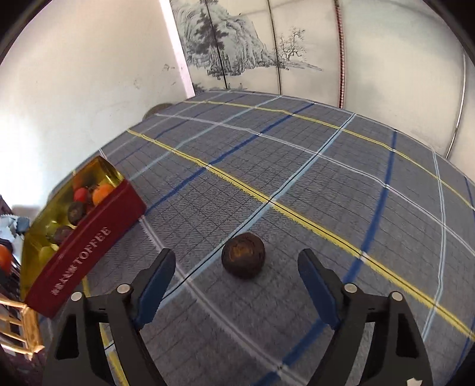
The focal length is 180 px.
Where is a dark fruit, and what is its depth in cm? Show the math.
Location: (243, 259)
Opposite edges: (233, 275), (254, 234)
Size in the image = √((254 − 233)² + (275 − 234)²) = 46 px
Physical size ≈ 3.5 cm
Depth = focal length × physical size / size in the image = 180 × 3.5 / 46 = 13.7 cm
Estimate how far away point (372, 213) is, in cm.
15.0
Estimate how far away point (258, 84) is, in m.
1.02
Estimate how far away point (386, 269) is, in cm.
10.9
